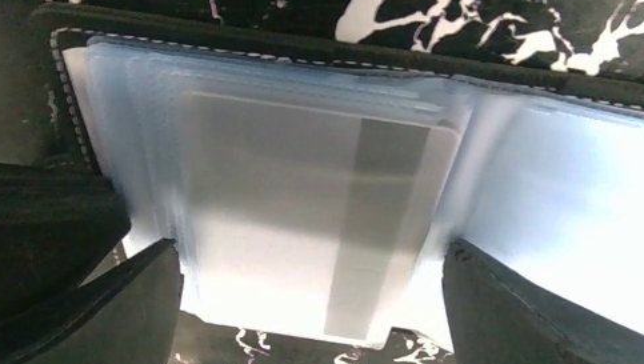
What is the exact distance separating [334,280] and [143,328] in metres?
0.06

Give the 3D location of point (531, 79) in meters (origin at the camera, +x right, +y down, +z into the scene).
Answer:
(0.040, -0.019, 0.110)

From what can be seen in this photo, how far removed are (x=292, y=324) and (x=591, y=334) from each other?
10.5cm

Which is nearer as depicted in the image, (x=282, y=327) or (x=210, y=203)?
(x=210, y=203)

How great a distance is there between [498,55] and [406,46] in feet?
0.06

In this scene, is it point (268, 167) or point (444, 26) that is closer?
point (444, 26)

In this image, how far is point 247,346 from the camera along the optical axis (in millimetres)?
209

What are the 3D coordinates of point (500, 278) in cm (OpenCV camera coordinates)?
(3.5, 1.9, 11.4)

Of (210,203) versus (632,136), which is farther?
(210,203)

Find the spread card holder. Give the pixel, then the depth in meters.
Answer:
[632,184], 0.122 meters

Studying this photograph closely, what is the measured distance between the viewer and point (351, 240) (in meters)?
0.14

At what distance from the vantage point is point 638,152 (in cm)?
11.7

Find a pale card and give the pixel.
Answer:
(312, 211)

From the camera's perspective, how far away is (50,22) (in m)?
0.11

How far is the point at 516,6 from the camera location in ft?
0.33

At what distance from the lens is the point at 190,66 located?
0.370ft

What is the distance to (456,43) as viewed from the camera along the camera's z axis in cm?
10.6

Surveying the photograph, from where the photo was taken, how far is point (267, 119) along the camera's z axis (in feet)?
0.39
